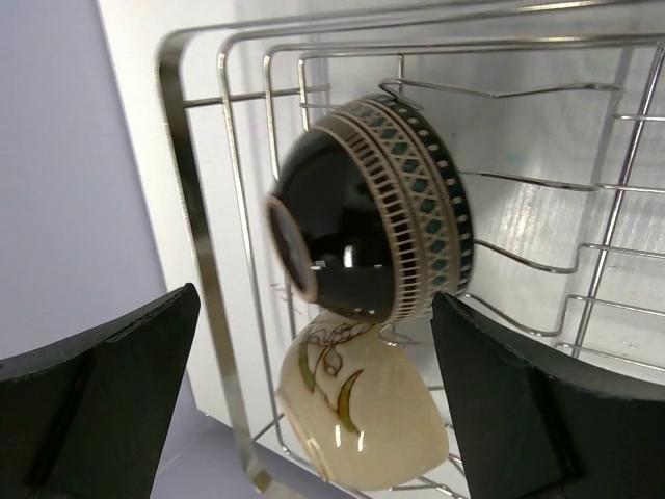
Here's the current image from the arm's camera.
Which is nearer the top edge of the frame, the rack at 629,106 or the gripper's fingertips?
the rack at 629,106
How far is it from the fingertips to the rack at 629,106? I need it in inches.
approx. 6.8 in
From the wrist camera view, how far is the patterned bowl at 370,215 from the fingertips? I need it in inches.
approx. 1.5 in
